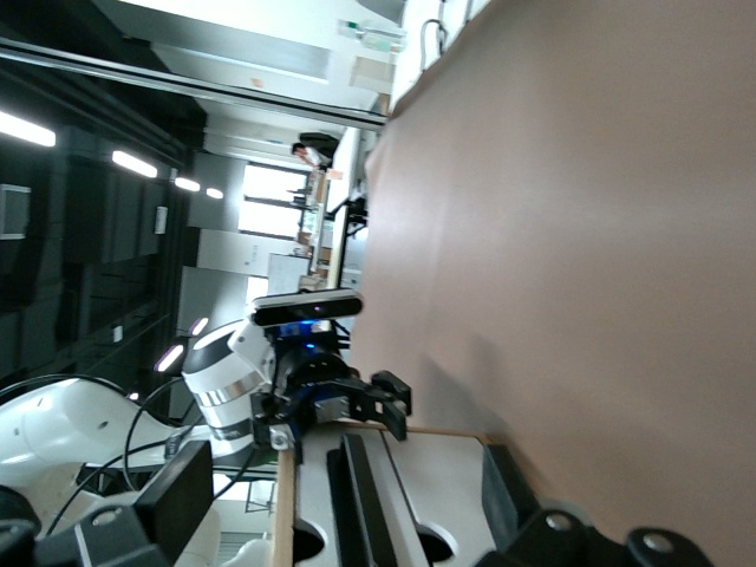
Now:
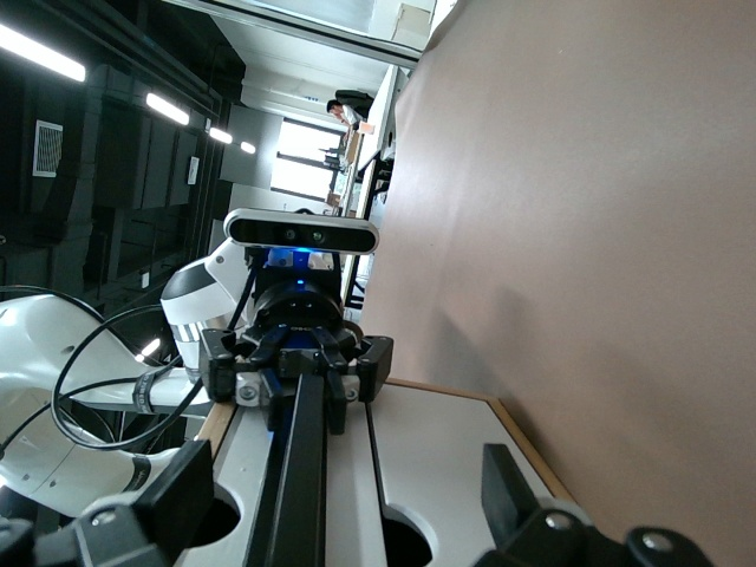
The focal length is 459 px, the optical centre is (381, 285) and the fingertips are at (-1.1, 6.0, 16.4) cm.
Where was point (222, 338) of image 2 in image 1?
[262, 400]
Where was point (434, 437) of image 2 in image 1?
[441, 470]
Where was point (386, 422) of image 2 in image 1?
[403, 459]
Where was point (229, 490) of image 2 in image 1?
[311, 523]
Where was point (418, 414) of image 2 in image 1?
[426, 451]
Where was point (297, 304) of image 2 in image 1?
[315, 364]
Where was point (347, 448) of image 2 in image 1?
[381, 483]
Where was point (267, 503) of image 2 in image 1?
[345, 530]
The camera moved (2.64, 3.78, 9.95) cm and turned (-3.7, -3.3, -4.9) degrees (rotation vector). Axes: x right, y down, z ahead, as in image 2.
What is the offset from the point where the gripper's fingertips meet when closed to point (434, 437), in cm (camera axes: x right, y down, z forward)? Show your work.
Match in image 1: (441, 470)
Lens distortion: small
Without the rotation = (441, 470) rotated by (3.7, 3.3, 4.9) degrees = (452, 443)
Parallax in x = 452 - 434 = 18 px
Pixels from centre = 452 - 381 = 71 px
Depth = (focal length · move right - pixels from centre · move ahead) / parallax = (459 · 2.64 - 71 · 9.95) / 18 = (1211.76 - 706.45) / 18 = 505.31 / 18 = 28.1 cm
Right of the camera = (x - centre x) · depth / focal length = (434 - 381) · 28.1 / 459 = 3.2 cm
Down from the camera = (y - centre y) · depth / focal length = (437 - 285) · 28.1 / 459 = 9.3 cm
From the fingertips = (right, down, depth) - fingertips = (3.2, 9.3, 28.1) - (-1.1, 6.0, 16.4) = (4.3, 3.3, 11.7) cm
Between the fingers? no
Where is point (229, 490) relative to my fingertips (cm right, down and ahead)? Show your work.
Match in image 1: (311, 523)
Lens distortion: small
Without the rotation = (311, 523) rotated by (3.7, 3.3, 4.9) degrees = (321, 479)
Parallax in x = 321 - 229 = 92 px
Pixels from centre = 321 - 381 = -60 px
Depth = (focal length · move right - pixels from centre · move ahead) / parallax = (459 · 2.64 - (-60) · 9.95) / 92 = (1211.76 - (-597)) / 92 = 1808.76 / 92 = 19.7 cm
Right of the camera = (x - centre x) · depth / focal length = (229 - 381) · 19.7 / 459 = -6.5 cm
Down from the camera = (y - centre y) · depth / focal length = (490 - 285) · 19.7 / 459 = 8.8 cm
From the fingertips = (right, down, depth) - fingertips = (-6.5, 8.8, 19.7) - (-1.1, 6.0, 16.4) = (-5.4, 2.8, 3.3) cm
Between the fingers? no
